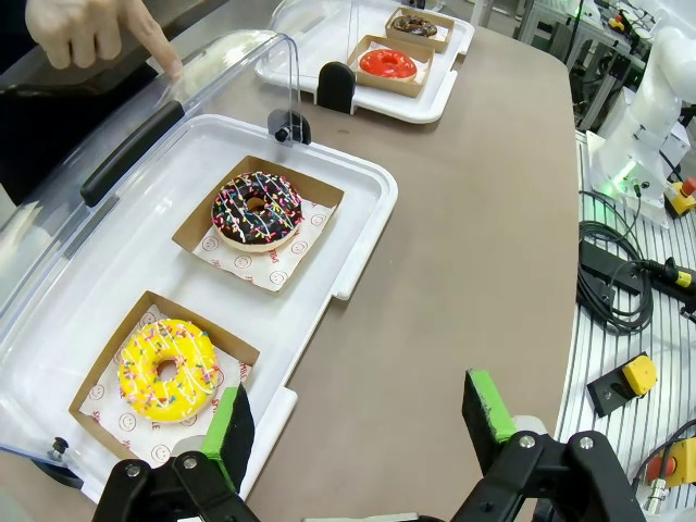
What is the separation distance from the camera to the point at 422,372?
1.181ft

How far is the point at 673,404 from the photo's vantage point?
490mm

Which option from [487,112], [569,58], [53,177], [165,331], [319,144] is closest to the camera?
[53,177]

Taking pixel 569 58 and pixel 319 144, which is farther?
pixel 569 58

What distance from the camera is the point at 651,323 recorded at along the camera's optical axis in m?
0.576

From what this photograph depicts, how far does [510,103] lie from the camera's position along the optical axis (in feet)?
2.039

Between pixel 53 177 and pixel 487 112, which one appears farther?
pixel 487 112

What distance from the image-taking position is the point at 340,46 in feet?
2.143

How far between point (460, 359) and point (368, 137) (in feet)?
1.060

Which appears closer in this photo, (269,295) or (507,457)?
(507,457)

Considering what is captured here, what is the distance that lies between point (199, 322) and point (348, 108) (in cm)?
37.5

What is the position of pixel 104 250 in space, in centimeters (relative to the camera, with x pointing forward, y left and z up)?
(39.5, 27.9, 1.8)

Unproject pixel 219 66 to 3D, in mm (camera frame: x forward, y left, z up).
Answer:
(290, 107, 167)

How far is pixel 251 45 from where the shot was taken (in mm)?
314

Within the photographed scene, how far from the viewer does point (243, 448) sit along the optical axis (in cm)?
11.8

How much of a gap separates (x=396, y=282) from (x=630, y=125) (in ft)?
2.235

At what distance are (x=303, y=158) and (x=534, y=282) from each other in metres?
0.315

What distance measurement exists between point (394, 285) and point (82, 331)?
335 mm

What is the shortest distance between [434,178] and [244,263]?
0.265m

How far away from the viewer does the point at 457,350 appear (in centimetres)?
37.4

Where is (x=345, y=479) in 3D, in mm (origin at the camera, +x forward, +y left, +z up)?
(302, 2, -181)

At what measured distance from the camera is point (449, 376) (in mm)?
359

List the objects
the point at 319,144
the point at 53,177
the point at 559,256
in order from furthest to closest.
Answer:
1. the point at 319,144
2. the point at 559,256
3. the point at 53,177
